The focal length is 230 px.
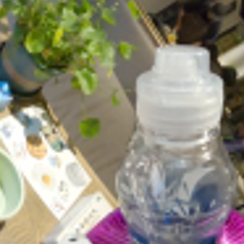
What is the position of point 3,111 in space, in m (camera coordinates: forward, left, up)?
(0.407, 0.237, 0.018)

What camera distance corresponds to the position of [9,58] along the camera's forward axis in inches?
15.29

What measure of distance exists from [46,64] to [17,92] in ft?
0.372

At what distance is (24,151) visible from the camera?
40.9 centimetres

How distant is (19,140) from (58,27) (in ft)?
0.719

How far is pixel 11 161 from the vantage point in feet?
0.957

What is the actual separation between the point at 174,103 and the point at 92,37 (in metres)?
0.310

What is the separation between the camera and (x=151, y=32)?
132.4 centimetres

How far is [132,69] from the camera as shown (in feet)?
4.389

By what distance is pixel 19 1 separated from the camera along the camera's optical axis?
33.7cm

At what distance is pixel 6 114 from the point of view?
16.14 inches

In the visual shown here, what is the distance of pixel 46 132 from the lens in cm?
47.7

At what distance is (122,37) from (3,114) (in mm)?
1081

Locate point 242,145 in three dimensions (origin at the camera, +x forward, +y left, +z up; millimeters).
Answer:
(2364, -1368, -285)

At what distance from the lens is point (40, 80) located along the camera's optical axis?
420 millimetres

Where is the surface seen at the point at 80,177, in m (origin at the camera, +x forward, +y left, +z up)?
(0.494, 0.097, -0.120)

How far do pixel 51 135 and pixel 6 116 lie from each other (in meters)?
0.113

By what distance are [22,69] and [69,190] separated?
0.824 feet
